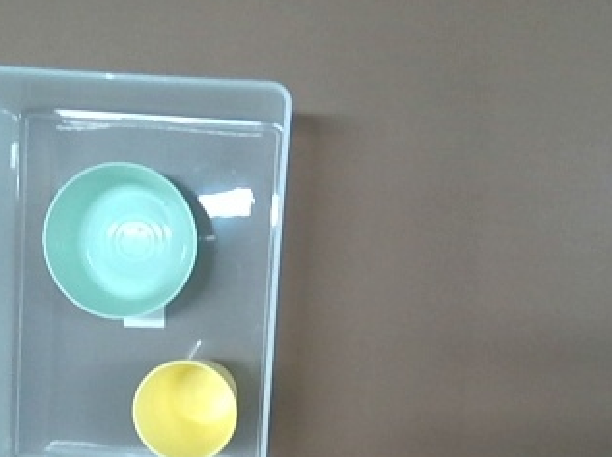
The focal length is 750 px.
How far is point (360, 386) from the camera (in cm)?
63.1
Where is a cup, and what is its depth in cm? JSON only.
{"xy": [186, 407], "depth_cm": 58.5}
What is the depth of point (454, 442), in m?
0.633
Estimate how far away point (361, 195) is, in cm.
61.6
